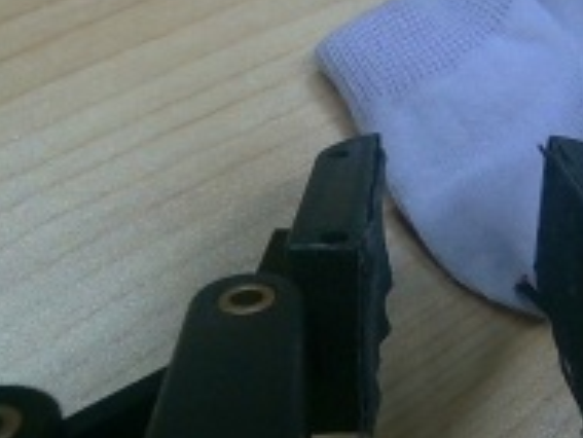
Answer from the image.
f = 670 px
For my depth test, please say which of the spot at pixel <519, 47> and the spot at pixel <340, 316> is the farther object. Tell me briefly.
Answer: The spot at pixel <519, 47> is the more distant one.
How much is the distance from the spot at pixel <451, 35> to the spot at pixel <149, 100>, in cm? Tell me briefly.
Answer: That's roughly 5.6 cm.
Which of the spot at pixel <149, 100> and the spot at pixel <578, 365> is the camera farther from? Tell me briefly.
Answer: The spot at pixel <149, 100>.
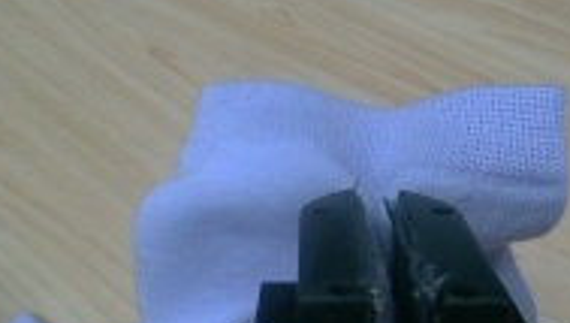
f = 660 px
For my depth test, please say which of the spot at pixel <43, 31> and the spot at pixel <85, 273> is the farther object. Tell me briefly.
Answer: The spot at pixel <43, 31> is the more distant one.
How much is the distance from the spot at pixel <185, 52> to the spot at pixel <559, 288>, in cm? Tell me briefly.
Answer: That's roughly 21.6 cm.
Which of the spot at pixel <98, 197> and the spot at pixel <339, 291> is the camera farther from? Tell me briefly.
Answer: The spot at pixel <98, 197>.
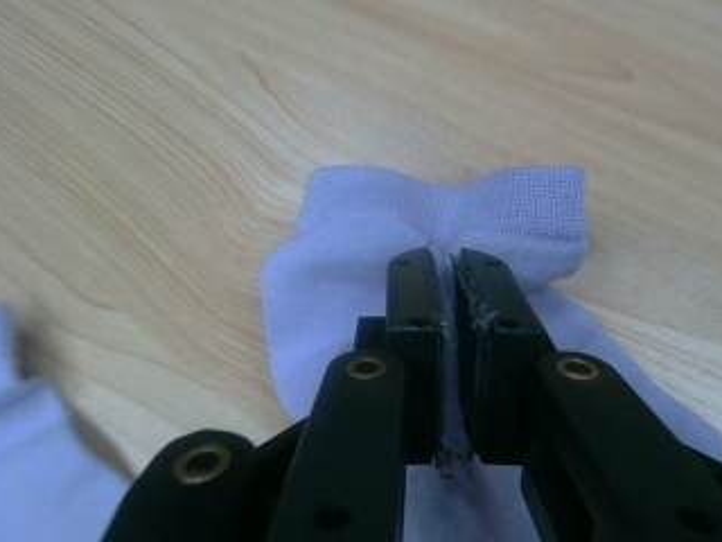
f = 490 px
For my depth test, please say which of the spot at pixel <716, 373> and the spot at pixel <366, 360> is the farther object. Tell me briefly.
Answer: The spot at pixel <716, 373> is the more distant one.
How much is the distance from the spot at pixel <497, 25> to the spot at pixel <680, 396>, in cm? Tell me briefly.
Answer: That's roughly 13.6 cm.
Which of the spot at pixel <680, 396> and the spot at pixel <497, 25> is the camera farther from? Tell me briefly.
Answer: The spot at pixel <497, 25>.
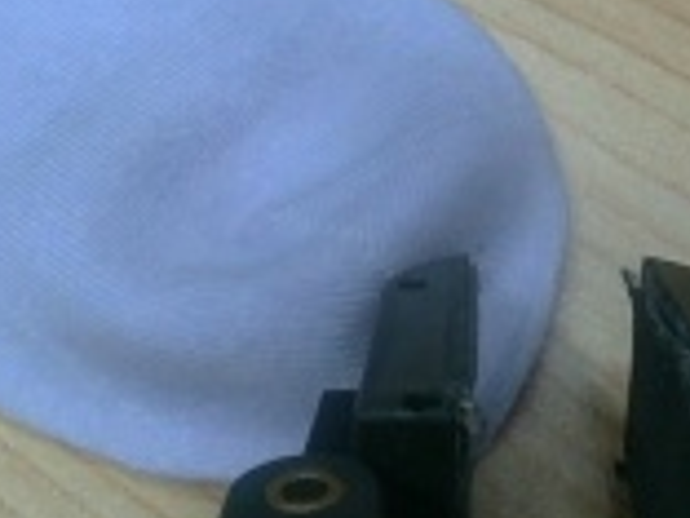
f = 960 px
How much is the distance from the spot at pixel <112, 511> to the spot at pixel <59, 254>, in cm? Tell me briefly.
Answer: That's roughly 3.1 cm.
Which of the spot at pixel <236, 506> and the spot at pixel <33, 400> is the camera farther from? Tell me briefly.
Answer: The spot at pixel <33, 400>.
